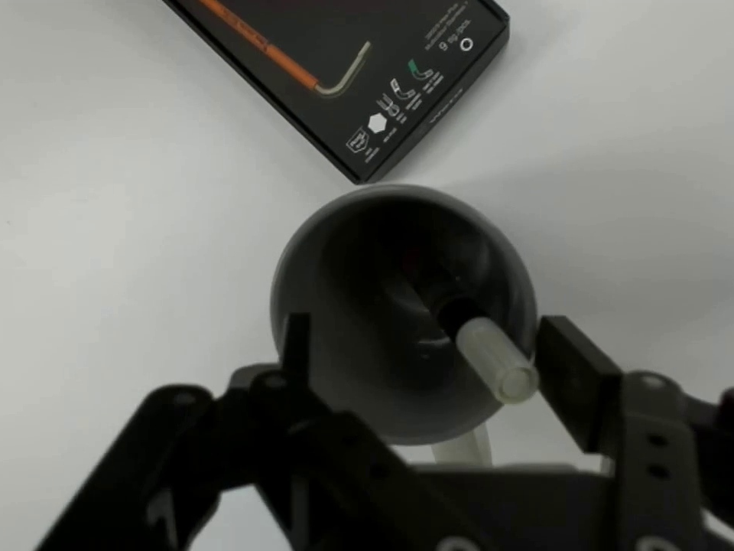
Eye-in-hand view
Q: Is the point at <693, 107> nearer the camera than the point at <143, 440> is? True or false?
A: False
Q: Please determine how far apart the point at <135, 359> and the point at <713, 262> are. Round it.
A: 33 cm
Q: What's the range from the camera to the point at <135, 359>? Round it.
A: 36 cm
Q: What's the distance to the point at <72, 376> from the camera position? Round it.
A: 37 cm
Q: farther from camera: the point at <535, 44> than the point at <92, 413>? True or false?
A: False
